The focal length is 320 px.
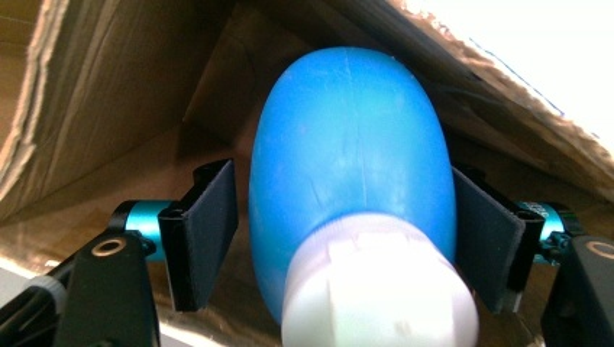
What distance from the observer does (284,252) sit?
7.3cm

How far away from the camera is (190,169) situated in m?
0.164

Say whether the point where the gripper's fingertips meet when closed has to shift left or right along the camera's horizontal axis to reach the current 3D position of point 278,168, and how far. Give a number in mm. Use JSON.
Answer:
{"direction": "left", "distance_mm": 17}

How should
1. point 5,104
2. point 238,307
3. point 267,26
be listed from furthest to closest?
1. point 267,26
2. point 5,104
3. point 238,307

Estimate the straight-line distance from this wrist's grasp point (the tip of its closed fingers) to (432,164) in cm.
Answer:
4.1

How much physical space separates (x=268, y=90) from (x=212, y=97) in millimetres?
41

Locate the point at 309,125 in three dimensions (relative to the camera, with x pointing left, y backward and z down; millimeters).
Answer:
(0, -79, -12)

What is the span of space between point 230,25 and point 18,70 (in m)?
0.119

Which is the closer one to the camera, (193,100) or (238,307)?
(238,307)

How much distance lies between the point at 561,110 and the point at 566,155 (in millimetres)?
20

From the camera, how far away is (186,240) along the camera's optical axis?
0.229ft

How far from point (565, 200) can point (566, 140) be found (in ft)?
0.128

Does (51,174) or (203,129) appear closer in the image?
(51,174)

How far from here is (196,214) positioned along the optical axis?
2.88 inches

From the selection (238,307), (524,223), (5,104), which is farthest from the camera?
(5,104)

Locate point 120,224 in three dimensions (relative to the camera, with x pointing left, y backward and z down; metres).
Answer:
(0.043, -0.072, 0.012)

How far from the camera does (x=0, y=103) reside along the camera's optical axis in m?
0.127

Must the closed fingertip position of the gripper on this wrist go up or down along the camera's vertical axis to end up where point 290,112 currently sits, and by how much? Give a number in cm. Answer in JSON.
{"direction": "up", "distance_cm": 2.4}

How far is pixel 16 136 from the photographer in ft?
0.220

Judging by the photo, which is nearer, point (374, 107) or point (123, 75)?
point (374, 107)

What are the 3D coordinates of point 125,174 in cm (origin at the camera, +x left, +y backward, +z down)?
(7.4, -12.7, 0.0)

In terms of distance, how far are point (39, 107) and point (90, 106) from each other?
0.024 metres

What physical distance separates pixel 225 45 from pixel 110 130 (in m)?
0.125

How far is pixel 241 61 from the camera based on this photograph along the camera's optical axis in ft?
0.712

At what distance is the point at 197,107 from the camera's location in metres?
0.225

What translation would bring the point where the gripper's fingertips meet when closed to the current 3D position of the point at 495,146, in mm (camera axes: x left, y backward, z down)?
(-73, -24, -19)

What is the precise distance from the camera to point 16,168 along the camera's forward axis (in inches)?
2.78
